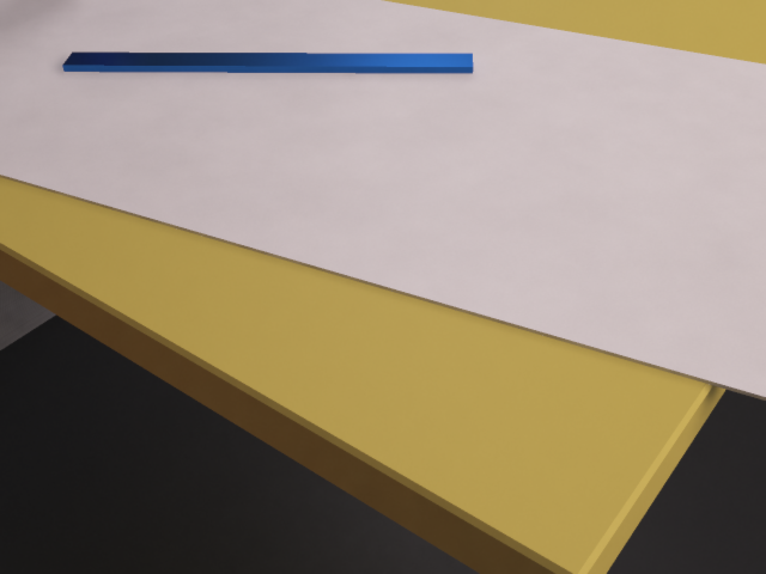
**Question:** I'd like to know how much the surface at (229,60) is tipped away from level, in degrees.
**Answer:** approximately 1 degree

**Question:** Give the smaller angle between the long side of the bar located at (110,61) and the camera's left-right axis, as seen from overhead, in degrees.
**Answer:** approximately 3 degrees

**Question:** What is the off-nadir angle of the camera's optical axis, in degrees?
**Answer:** approximately 51 degrees

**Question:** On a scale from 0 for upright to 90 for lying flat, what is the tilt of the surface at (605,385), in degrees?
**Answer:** approximately 90 degrees

